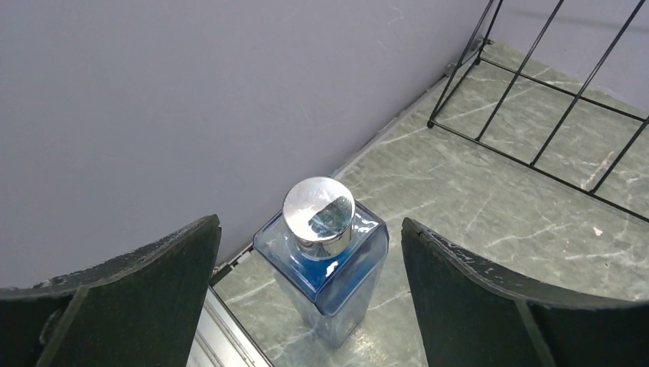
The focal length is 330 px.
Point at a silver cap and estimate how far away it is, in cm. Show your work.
Position in the image: (318, 209)
Opposite edges: (302, 181), (343, 249)
Size in pixels = √((343 - 302)² + (249 - 181)²) = 79 px
Actual size ≈ 3.9 cm
Depth = focal length · actual size / size in pixels = 330 · 3.9 / 79 = 16.3 cm
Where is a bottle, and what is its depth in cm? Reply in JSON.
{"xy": [321, 242], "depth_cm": 14.9}
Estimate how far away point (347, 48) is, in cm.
37.9
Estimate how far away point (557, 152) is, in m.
0.527
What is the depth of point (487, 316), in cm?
7.2
